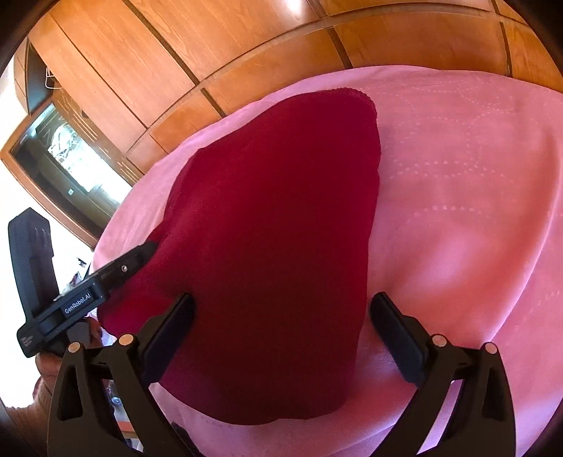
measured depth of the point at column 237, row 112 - 19 inches
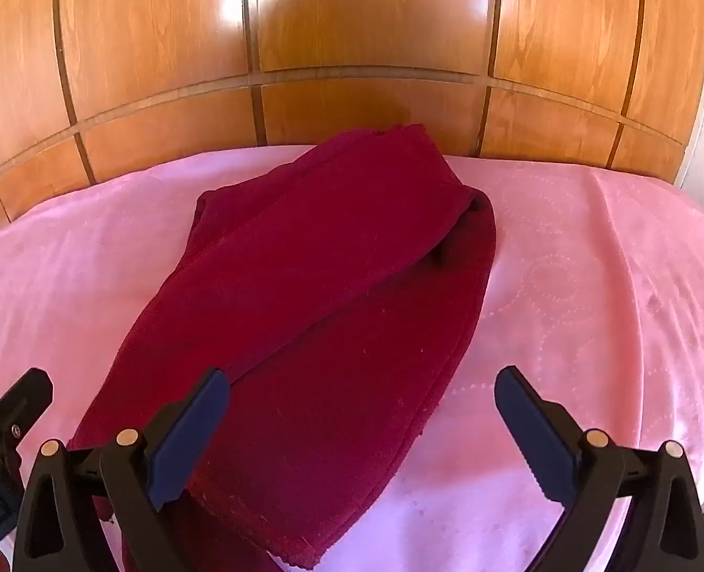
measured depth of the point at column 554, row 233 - 12 inches
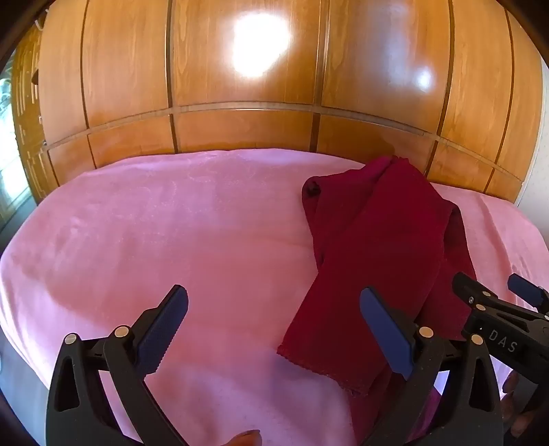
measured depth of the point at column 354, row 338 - 5 inches
